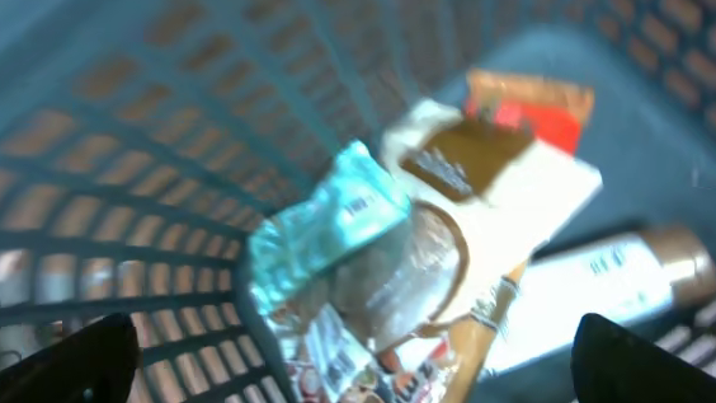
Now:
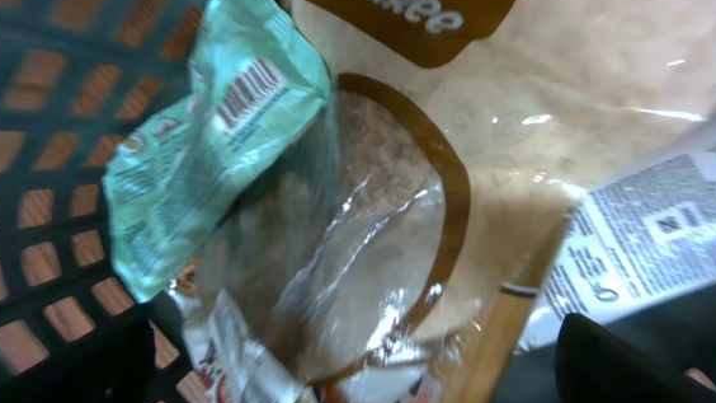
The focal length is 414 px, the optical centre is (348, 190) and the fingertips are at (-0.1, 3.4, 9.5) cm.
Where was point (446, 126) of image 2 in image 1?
[461, 230]
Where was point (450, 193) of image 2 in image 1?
[461, 255]
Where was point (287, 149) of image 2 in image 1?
[385, 230]
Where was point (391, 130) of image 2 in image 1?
[439, 226]
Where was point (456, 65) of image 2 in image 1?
[467, 205]
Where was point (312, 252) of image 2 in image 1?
[385, 283]
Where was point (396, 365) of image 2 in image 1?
[428, 335]
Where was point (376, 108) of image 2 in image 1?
[433, 215]
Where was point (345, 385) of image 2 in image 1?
[398, 349]
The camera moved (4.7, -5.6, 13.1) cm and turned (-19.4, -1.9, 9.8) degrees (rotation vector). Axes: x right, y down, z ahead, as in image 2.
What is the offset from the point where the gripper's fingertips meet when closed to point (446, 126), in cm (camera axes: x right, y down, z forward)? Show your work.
In image 1: (461, 230)
Lens distortion: small
Without the rotation = (461, 230) rotated by (19.4, 1.9, -9.8) degrees = (473, 66)
Disparity in y = 66 - 126 = -60 px
Pixels from centre = 66 - 190 = -124 px
Depth = (focal length * move down - pixels from centre * move ahead) / disparity = (414 * (-5.6) - (-124) * 13.1) / (-60) = (-2318.4 - (-1624.4)) / (-60) = -694 / (-60) = 11.6 cm
Right of the camera = (x - centre x) * depth / focal length = (446 - 348) * 11.6 / 414 = 2.7 cm
Down from the camera = (y - centre y) * depth / focal length = (126 - 190) * 11.6 / 414 = -1.8 cm
From the fingertips = (right, down, depth) - fingertips = (2.7, -1.8, 11.6) - (-0.1, 3.4, 9.5) = (2.8, -5.2, 2.1) cm
Between the fingers? no
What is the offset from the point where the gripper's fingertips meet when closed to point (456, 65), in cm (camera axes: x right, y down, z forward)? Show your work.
In image 1: (467, 205)
Lens distortion: small, but the shift is too small to rely on once the turn is undone
Estimated depth ~ 11.2 cm
Right of the camera = (x - centre x) * depth / focal length = (456 - 348) * 11.2 / 414 = 2.9 cm
Down from the camera = (y - centre y) * depth / focal length = (65 - 190) * 11.2 / 414 = -3.4 cm
From the fingertips = (right, down, depth) - fingertips = (2.9, -3.4, 11.2) - (-0.1, 3.4, 9.5) = (3.0, -6.8, 1.7) cm
Between the fingers? no
